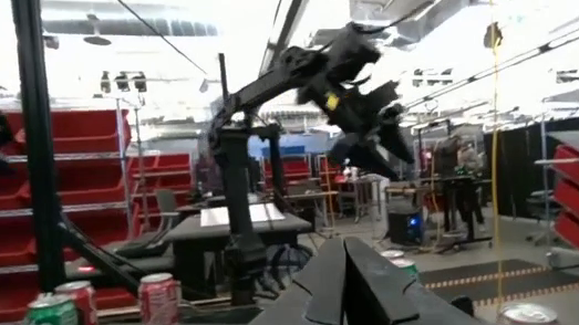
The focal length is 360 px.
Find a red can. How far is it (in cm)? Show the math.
Location: (157, 289)
Edge pixels: (140, 299), (177, 299)
Size in pixels = 177 - 140 = 37 px
Actual size ≈ 6.5 cm
Distance from the camera = focal length · actual size / size in pixels = 360 · 6.5 / 37 = 63.2 cm
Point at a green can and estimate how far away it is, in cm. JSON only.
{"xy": [51, 310], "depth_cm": 55.9}
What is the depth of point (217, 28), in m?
4.11
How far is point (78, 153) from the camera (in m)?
2.25
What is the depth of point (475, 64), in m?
5.39
